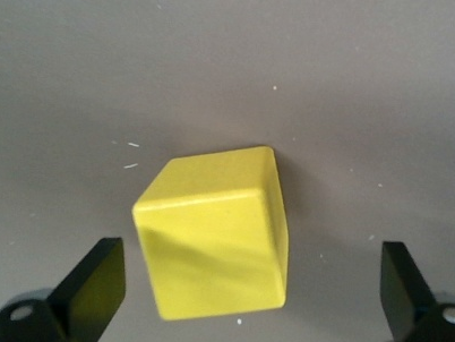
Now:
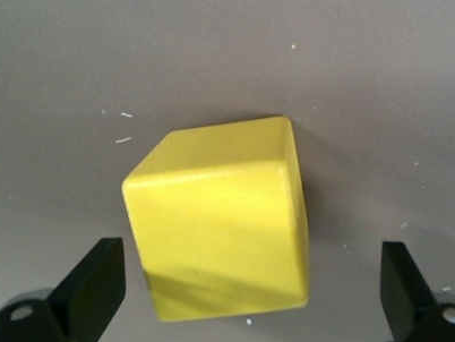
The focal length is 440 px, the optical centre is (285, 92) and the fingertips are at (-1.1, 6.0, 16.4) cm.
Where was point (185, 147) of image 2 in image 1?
[183, 175]
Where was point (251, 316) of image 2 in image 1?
[241, 316]
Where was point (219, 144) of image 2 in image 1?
[212, 172]
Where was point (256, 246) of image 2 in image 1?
[242, 259]
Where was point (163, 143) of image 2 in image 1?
[165, 170]
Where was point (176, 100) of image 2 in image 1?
[175, 132]
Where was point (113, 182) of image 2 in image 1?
[122, 201]
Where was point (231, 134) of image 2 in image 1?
[222, 163]
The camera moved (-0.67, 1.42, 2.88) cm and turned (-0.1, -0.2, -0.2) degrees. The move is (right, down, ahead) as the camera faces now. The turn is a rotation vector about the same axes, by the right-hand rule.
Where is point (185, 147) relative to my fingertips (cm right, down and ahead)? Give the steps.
In image 1: (183, 175)
Lens distortion: small
Corrected for the turn = (183, 175) rotated by (0.1, 0.2, 0.2) degrees = (184, 174)
Parallax in y = 174 − 147 = 27 px
Pixels from centre = 174 − 92 = 82 px
Depth = (focal length × move down − pixels from centre × move ahead) / parallax = (440 × 1.42 − 82 × 2.88) / 27 = (624.8 − 236.16) / 27 = 388.64 / 27 = 14.4 cm
Right of the camera = (x − centre x) × depth / focal length = (185 − 285) × 14.4 / 440 = -3.3 cm
Down from the camera = (y − centre y) × depth / focal length = (147 − 92) × 14.4 / 440 = 1.8 cm
From the fingertips = (right, down, depth) − fingertips = (-3.3, 1.8, 14.4) − (-1.1, 6.0, 16.4) = (-2.2, -4.2, -2.0) cm
Is that point where the fingertips would close? no
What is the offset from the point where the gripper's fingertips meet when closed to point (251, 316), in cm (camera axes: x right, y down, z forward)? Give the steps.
In image 1: (241, 316)
Lens distortion: small
Corrected for the turn = (241, 316) rotated by (0.1, 0.2, 0.2) degrees = (242, 315)
Parallax in x = 242 − 251 = -9 px, too small to triangulate
Depth ≈ 19.1 cm
Right of the camera = (x − centre x) × depth / focal length = (251 − 285) × 19.1 / 440 = -1.5 cm
Down from the camera = (y − centre y) × depth / focal length = (316 − 92) × 19.1 / 440 = 9.7 cm
From the fingertips = (right, down, depth) − fingertips = (-1.5, 9.7, 19.1) − (-1.1, 6.0, 16.4) = (-0.4, 3.7, 2.7) cm
Is that point where the fingertips would close? no
